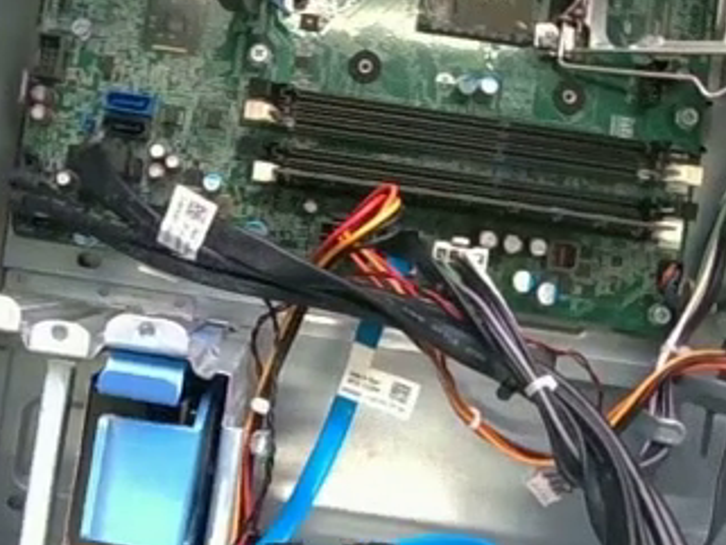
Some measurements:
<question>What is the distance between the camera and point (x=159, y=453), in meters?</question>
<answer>It's roughly 0.185 m from the lens.</answer>
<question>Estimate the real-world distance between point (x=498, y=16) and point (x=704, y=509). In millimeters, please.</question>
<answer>They're about 179 mm apart.</answer>
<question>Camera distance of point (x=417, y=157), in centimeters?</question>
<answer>32.6 cm or so.</answer>
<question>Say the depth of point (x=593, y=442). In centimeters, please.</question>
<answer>Roughly 26.8 cm.</answer>
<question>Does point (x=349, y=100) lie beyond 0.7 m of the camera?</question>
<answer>No</answer>
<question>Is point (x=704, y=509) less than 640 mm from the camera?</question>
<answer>Yes</answer>
